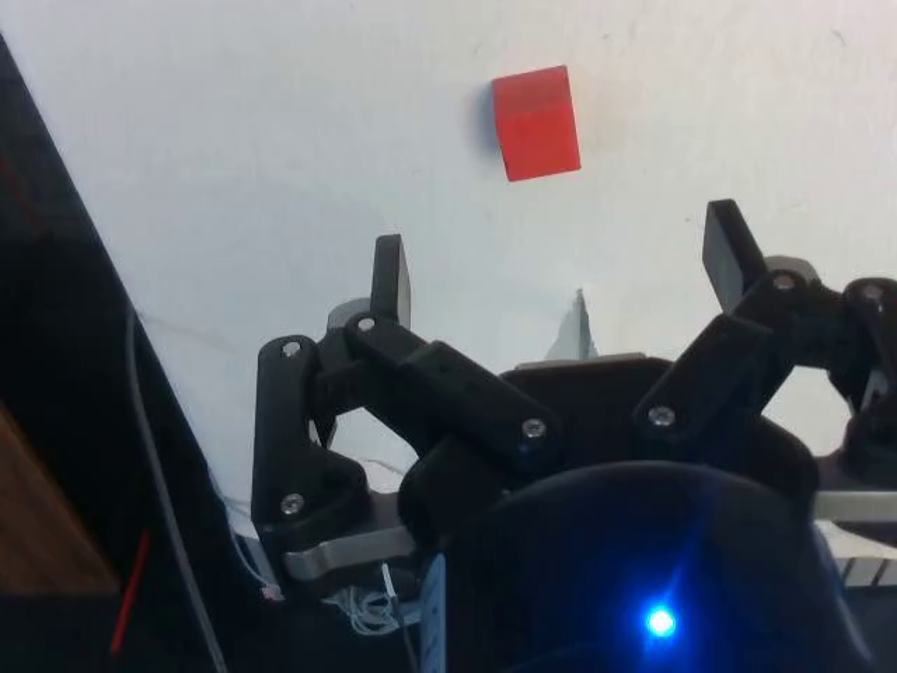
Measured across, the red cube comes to 1.9 in.
